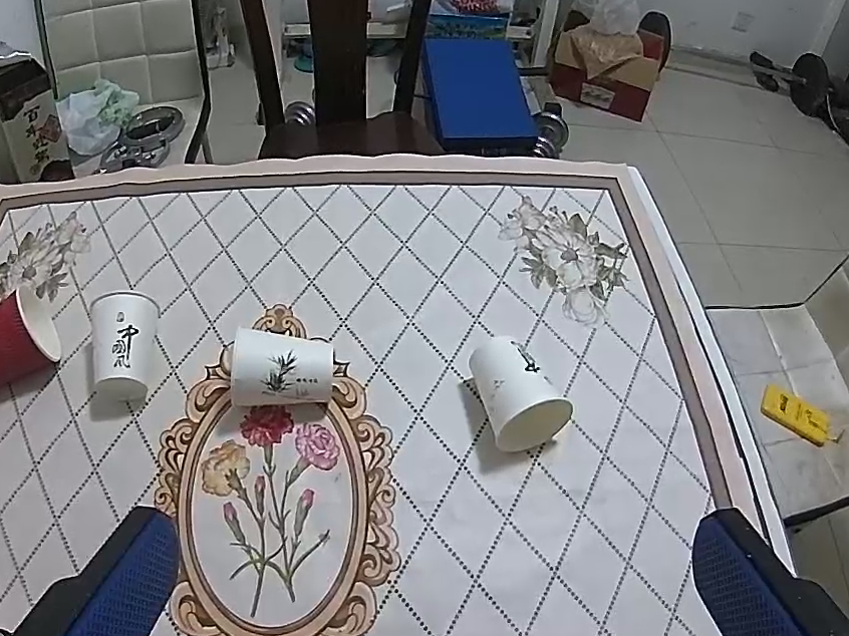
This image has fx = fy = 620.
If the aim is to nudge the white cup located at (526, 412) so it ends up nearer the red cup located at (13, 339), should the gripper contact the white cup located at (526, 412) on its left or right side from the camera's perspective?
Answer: Right.
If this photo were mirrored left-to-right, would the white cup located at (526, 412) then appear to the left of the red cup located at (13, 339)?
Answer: Yes.
